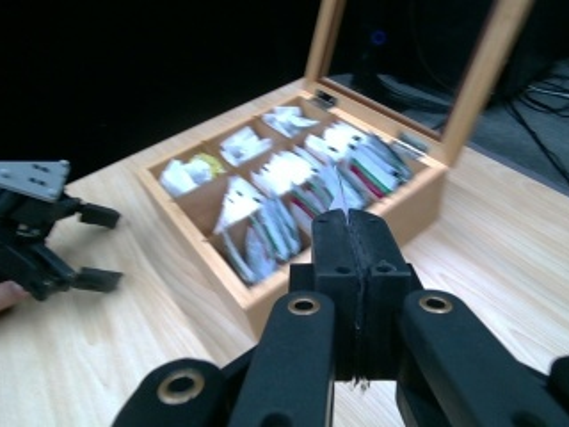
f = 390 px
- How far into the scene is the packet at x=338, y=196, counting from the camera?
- 33.5 centimetres.
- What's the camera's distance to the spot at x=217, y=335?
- 35.4 centimetres.
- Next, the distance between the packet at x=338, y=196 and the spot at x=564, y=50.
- 205.0 centimetres.
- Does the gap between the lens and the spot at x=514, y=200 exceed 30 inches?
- No.
